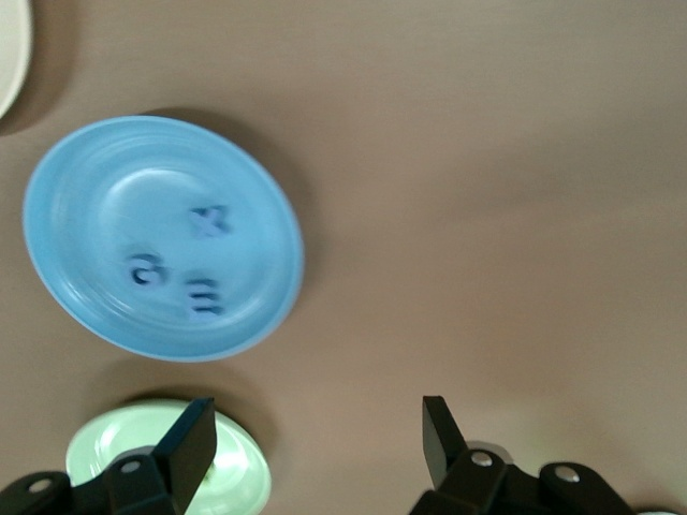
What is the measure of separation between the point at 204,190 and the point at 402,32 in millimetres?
175

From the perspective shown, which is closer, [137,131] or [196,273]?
[137,131]

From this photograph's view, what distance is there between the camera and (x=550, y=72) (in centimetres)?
28.3

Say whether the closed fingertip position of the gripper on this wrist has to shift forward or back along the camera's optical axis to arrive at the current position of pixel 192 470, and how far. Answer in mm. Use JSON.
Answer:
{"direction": "back", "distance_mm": 34}

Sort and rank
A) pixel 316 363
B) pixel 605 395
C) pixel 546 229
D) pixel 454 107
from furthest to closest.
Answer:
pixel 605 395 → pixel 316 363 → pixel 546 229 → pixel 454 107

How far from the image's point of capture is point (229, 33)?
266mm

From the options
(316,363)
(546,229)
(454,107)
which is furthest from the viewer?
(316,363)

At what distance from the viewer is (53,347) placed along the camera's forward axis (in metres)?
0.373

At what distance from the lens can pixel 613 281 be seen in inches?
14.25

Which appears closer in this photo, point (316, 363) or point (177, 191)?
point (177, 191)

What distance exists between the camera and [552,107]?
294 mm

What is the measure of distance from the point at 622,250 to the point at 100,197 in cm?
41.9

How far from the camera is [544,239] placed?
341 millimetres

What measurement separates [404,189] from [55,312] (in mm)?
315

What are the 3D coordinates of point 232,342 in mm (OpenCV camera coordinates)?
(-96, 71, 351)

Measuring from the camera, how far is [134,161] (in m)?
0.294

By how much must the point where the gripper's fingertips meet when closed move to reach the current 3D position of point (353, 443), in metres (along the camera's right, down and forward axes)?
(0.019, 0.137, 0.278)

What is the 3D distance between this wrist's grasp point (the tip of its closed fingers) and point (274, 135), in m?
0.202

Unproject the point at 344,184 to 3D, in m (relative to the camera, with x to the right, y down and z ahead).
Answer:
(-0.001, -0.057, 0.313)

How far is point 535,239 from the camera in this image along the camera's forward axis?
0.340m

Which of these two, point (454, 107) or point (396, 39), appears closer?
point (396, 39)

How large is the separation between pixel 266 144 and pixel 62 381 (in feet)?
1.003

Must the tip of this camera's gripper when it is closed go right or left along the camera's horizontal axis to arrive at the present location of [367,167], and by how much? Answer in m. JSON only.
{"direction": "right", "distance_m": 0.027}

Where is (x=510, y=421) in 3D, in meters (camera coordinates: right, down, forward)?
(0.173, 0.171, 0.435)

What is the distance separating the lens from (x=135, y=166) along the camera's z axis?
29.6cm

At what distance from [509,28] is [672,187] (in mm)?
186

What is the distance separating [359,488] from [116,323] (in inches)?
12.77
